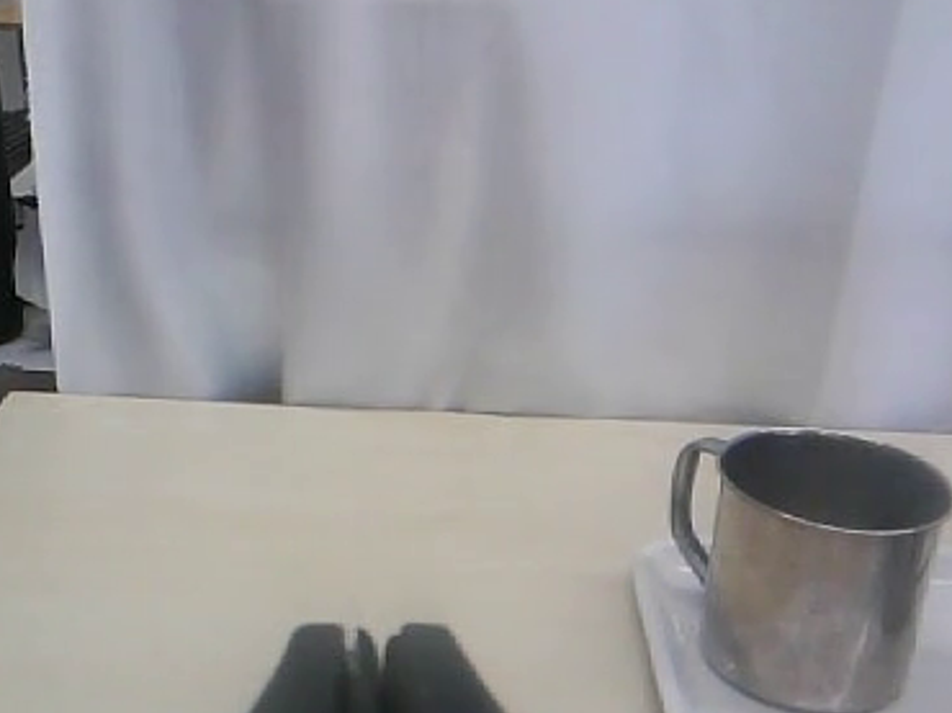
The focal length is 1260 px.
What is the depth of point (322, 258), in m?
0.72
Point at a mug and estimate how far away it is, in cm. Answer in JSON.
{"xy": [814, 570], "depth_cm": 47.6}
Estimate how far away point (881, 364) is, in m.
0.73
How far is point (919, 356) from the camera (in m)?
0.72
